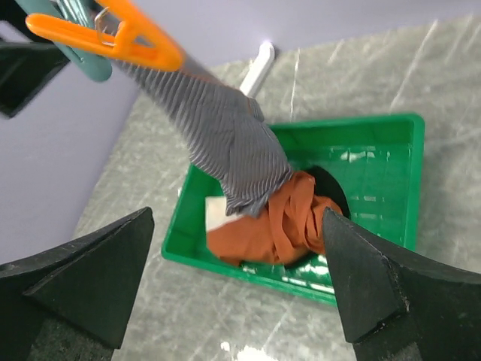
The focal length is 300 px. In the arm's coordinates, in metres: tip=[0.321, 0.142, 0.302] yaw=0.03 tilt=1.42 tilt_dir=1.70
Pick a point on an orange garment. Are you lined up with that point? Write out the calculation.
Orange garment: at (286, 231)
Where the gripper would land if it went straight down: (369, 293)
Offset right in the picture ≈ -0.087 m
Offset up in the picture ≈ 0.084 m
Picture right, in the arm's axes = (cos(yaw), sin(yaw)) = (cos(0.03), sin(0.03)) = (1.000, 0.030)
Picture up, in the arm's axes = (-sin(yaw), cos(yaw)) = (-0.030, 1.000)
Move = offset right × picture right + offset up × picture up = -0.087 × (1.000, 0.030) + 0.084 × (-0.030, 1.000) = (-0.090, 0.081) m
New position = tip + move = (0.321, 0.142) + (-0.090, 0.081) = (0.231, 0.223) m
Distance to move = √((-0.090)² + 0.081²) = 0.121 m
Lined up (within 0.02 m)? 0.121 ≥ 0.02, so no
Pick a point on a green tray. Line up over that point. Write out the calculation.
Green tray: at (371, 153)
Where the gripper would land if it went straight down: (369, 293)
Offset right in the picture ≈ 0.041 m
Offset up in the picture ≈ 0.190 m
Picture right, in the arm's axes = (cos(yaw), sin(yaw)) = (cos(0.03), sin(0.03)) = (1.000, 0.030)
Picture up, in the arm's axes = (-sin(yaw), cos(yaw)) = (-0.030, 1.000)
Move = offset right × picture right + offset up × picture up = 0.041 × (1.000, 0.030) + 0.190 × (-0.030, 1.000) = (0.035, 0.191) m
New position = tip + move = (0.321, 0.142) + (0.035, 0.191) = (0.356, 0.333) m
Distance to move = √(0.035² + 0.191²) = 0.194 m
Lined up before moving (within 0.02 m)? 0.194 ≥ 0.02, so no
